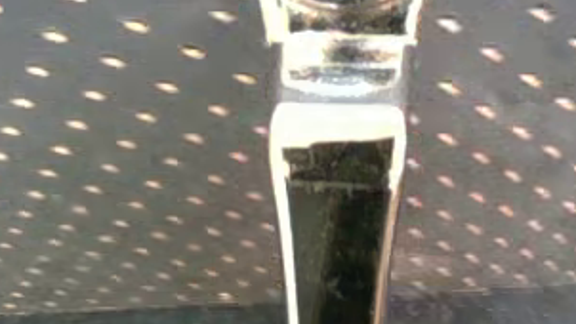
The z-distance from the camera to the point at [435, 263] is 29.8cm.
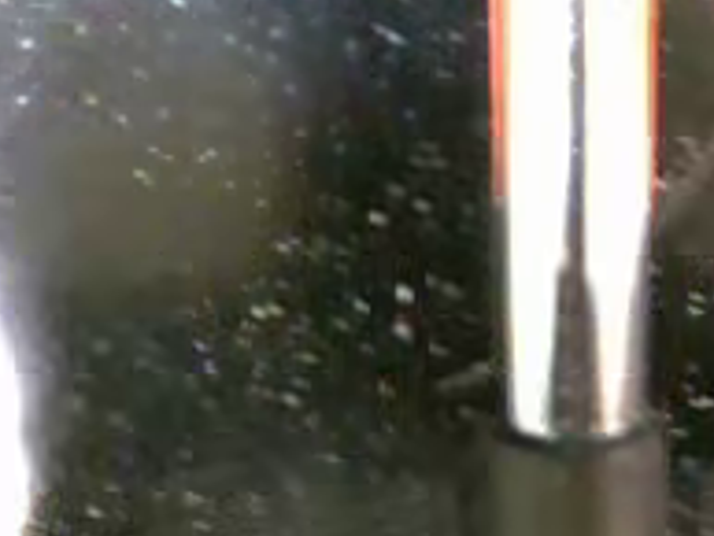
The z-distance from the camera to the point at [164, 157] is 8.3cm.
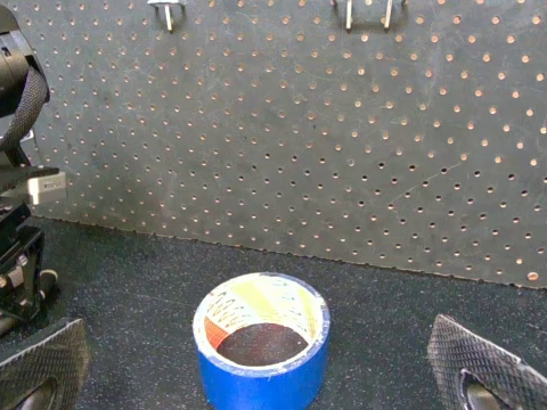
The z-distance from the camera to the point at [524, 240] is 32.6cm.
